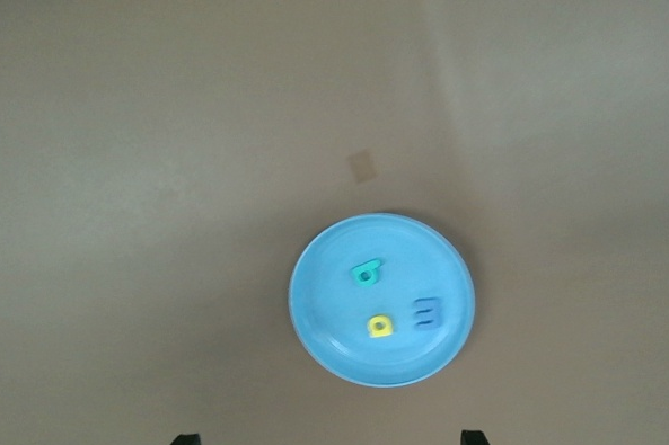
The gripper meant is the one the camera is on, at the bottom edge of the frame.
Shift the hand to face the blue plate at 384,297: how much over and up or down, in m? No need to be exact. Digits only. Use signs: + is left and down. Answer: [-0.04, -0.01]
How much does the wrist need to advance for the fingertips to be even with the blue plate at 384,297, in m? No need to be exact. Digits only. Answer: 0.33
